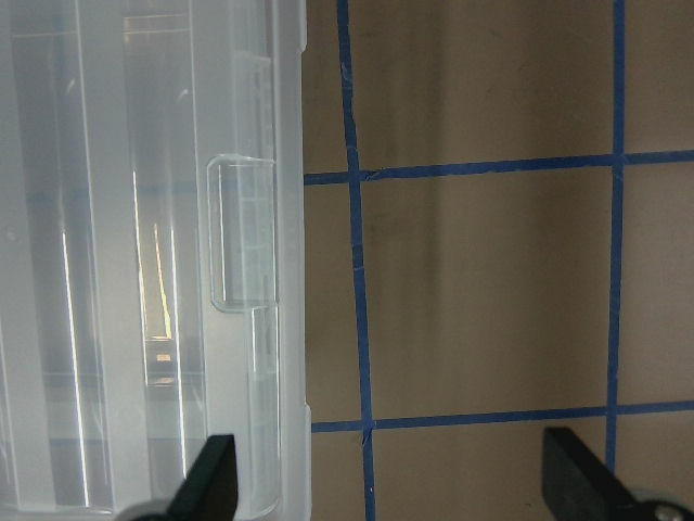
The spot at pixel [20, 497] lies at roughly 34 centimeters from the camera.
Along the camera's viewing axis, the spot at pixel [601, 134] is 45 centimeters out.
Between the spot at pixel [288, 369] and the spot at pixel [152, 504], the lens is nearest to the spot at pixel [288, 369].
